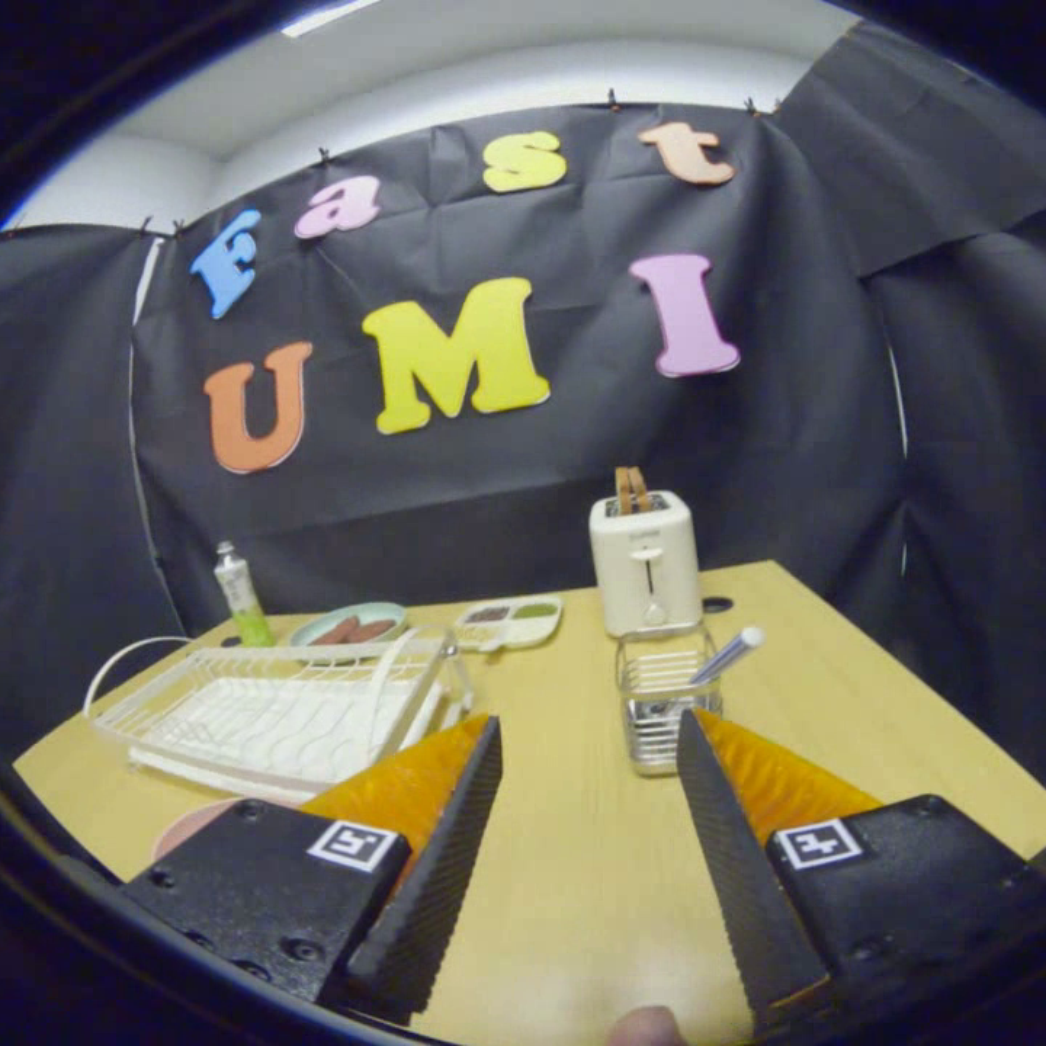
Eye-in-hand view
- What's the actual width across the white toaster in mm? A rough figure will do. Leave out the unit.
= 116
- What's the camera depth reading for the white toaster in mm? A rough figure will do. Leave out the unit.
= 516
